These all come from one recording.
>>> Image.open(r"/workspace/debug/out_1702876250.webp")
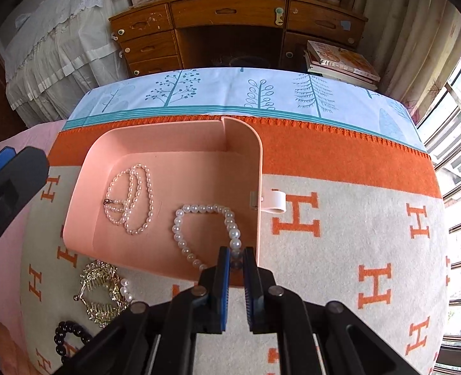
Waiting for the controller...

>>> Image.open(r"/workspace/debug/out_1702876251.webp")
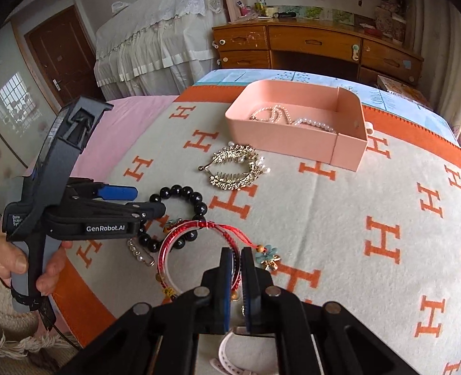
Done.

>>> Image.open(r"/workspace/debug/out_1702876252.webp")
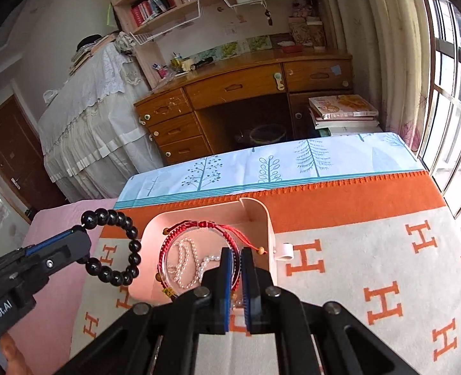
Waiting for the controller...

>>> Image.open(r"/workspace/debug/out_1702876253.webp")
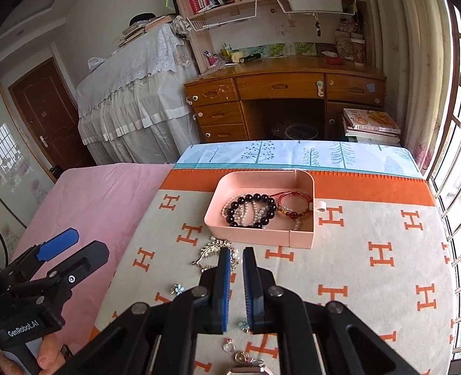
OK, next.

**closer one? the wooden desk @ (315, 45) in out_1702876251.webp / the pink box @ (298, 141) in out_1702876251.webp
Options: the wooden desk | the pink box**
the pink box

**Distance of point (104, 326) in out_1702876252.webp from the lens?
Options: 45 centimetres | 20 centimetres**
20 centimetres

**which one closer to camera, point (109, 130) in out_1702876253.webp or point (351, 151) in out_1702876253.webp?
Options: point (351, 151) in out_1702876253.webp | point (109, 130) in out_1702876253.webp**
point (351, 151) in out_1702876253.webp

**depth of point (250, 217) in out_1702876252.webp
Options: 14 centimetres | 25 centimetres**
25 centimetres

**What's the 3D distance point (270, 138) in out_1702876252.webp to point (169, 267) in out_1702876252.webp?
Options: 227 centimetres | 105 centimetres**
105 centimetres

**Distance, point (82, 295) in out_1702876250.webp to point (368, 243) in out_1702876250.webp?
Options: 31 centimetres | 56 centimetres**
31 centimetres

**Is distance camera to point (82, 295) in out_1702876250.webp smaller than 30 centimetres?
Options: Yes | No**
Yes

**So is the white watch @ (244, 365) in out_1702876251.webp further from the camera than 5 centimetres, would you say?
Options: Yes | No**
Yes

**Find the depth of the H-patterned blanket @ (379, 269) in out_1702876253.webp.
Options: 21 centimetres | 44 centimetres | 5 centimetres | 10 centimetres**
21 centimetres

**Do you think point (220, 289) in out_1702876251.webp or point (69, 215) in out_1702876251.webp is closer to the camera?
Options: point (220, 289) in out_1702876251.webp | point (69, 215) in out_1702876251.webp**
point (220, 289) in out_1702876251.webp

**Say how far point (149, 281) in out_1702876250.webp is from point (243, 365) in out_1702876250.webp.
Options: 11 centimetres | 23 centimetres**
11 centimetres

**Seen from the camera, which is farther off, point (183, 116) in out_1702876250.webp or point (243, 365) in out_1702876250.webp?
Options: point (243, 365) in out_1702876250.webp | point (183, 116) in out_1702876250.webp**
point (183, 116) in out_1702876250.webp

